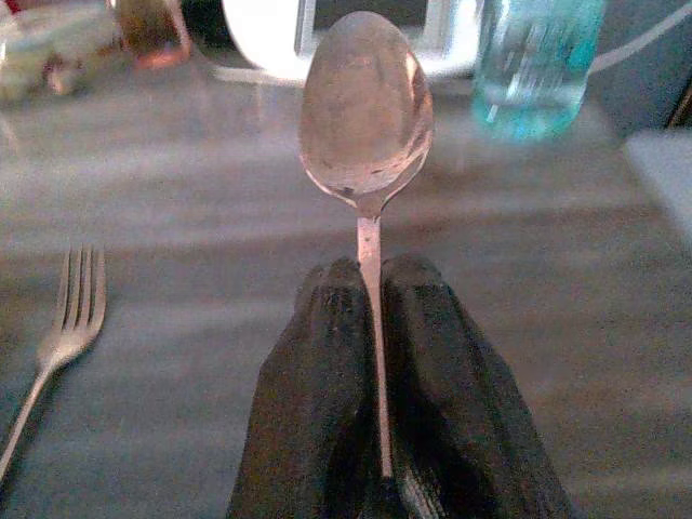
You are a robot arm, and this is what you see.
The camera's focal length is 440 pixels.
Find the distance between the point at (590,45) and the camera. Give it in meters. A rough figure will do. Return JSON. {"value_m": 0.25}
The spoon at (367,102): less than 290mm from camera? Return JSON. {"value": true}
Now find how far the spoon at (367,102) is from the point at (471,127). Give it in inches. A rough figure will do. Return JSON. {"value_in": 9}
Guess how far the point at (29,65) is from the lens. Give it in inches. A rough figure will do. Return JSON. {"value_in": 16}
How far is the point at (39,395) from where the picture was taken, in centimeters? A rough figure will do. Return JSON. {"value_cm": 18}
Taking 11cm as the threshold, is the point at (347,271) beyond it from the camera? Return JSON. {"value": false}
